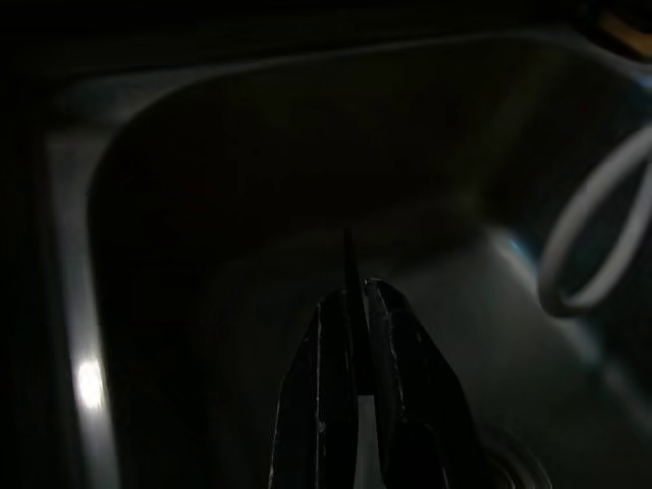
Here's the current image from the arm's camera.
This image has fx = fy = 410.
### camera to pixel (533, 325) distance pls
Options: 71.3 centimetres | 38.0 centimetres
38.0 centimetres

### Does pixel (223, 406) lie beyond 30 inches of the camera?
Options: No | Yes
No

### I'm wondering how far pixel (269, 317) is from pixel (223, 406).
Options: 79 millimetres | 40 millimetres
79 millimetres

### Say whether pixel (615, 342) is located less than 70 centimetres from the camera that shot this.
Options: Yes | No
Yes

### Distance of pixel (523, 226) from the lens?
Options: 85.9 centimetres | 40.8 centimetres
40.8 centimetres

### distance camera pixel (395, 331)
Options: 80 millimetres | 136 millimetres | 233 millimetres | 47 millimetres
80 millimetres

